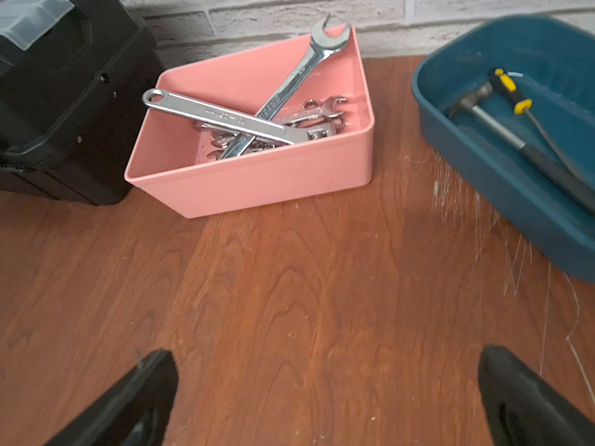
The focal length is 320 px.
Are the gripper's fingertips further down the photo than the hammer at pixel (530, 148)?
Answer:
yes
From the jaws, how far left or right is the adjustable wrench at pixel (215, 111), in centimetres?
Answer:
left: 13.5 cm
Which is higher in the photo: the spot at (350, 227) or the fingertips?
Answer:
the spot at (350, 227)
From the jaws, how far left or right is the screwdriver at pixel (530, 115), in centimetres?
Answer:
right: 20.1 cm
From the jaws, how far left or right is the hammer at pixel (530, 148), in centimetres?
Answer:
right: 18.7 cm
